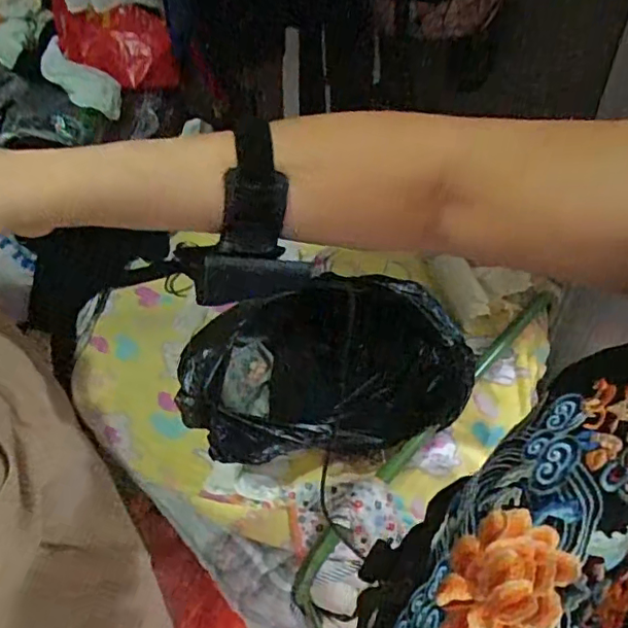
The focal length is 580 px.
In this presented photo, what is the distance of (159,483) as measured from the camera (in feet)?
2.99

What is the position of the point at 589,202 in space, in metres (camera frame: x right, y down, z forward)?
(0.142, -0.058, 0.302)

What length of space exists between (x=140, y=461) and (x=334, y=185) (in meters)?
0.74

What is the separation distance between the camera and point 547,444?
258mm

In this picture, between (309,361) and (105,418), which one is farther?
(105,418)

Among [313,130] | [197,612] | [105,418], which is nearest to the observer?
[313,130]

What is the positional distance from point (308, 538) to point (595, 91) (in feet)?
2.29

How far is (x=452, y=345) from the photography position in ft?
2.71

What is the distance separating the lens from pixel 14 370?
408 mm

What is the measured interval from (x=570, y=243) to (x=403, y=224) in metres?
0.09

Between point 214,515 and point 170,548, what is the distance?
455mm

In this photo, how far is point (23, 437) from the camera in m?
0.40

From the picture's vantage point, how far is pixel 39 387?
42.5 centimetres

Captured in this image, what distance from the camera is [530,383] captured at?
3.227 feet

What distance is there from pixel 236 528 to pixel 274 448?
0.14 metres

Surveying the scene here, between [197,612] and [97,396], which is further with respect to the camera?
[197,612]

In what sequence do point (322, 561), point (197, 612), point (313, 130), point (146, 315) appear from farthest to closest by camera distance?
point (197, 612) > point (146, 315) > point (322, 561) > point (313, 130)

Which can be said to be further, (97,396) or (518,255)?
(97,396)

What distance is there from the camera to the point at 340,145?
0.33 meters

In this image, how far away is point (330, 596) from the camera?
83.6cm

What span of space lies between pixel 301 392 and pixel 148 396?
0.29 metres

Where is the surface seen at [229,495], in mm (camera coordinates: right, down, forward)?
(-128, 274, 880)

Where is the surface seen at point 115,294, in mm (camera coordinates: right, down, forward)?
(-391, -38, 1151)
